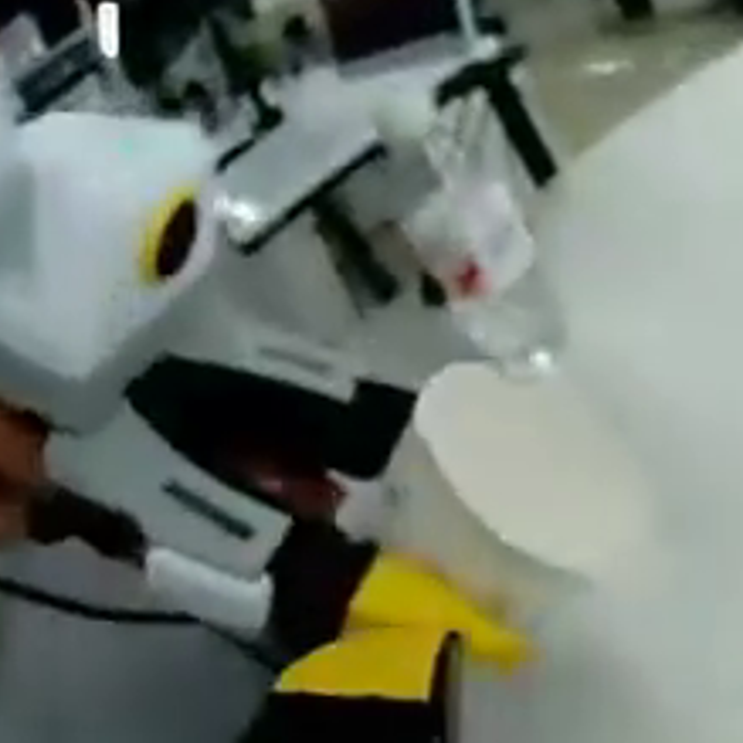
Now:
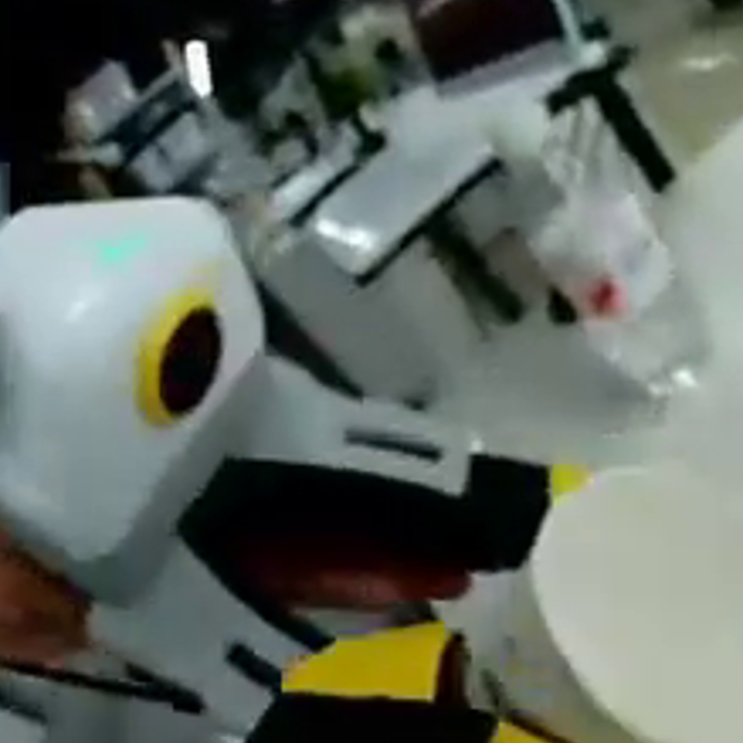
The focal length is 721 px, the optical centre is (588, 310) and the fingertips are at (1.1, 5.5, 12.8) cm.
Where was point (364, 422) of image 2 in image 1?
[273, 343]
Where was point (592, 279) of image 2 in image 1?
[459, 261]
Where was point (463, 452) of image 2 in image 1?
[351, 375]
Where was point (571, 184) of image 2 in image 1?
[449, 171]
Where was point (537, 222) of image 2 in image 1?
[412, 204]
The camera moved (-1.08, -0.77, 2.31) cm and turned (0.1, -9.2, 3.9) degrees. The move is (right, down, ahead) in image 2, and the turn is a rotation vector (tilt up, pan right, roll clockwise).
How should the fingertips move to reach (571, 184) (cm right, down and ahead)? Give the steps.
Same point in image 1: (449, 171)
Lens distortion: too large to triangulate
Estimated depth ≈ 34.2 cm
Right of the camera = (x - centre x) × depth / focal length = (571 - 588) × 34.2 / 721 = -0.8 cm
Down from the camera = (y - centre y) × depth / focal length = (184 - 310) × 34.2 / 721 = -6.0 cm
From the fingertips = (right, down, depth) - fingertips = (-0.8, -6.0, 34.2) - (1.1, 5.5, 12.8) = (-1.9, -11.5, 21.4) cm
Between the fingers? no
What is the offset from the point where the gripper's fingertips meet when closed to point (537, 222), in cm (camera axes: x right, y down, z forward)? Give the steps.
Same point in image 1: (412, 204)
Lens distortion: too large to triangulate
Estimated depth ≈ 35.2 cm
Right of the camera = (x - centre x) × depth / focal length = (537 - 588) × 35.2 / 721 = -2.5 cm
Down from the camera = (y - centre y) × depth / focal length = (222 - 310) × 35.2 / 721 = -4.3 cm
From the fingertips = (right, down, depth) - fingertips = (-2.5, -4.3, 35.2) - (1.1, 5.5, 12.8) = (-3.6, -9.8, 22.4) cm
Between the fingers? no
